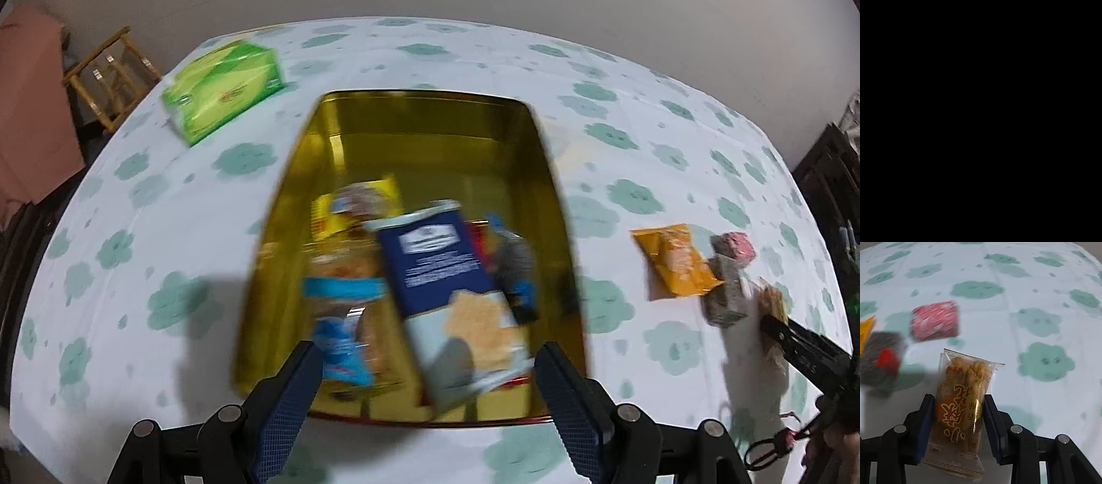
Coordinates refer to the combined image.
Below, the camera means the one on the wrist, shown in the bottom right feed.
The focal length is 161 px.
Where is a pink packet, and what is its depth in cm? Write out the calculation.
Location: (936, 320)
Opposite edges: (910, 325), (959, 317)
Span in the image = √((959 - 910)² + (325 - 317)²) = 50 px
Physical span ≈ 4.8 cm
Depth = focal length × physical span / span in the image = 161 × 4.8 / 50 = 15.5 cm
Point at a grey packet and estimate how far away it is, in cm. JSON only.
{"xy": [879, 361], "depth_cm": 12.7}
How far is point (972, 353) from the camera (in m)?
0.154
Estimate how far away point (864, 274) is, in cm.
27.8
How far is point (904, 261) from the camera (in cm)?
28.0
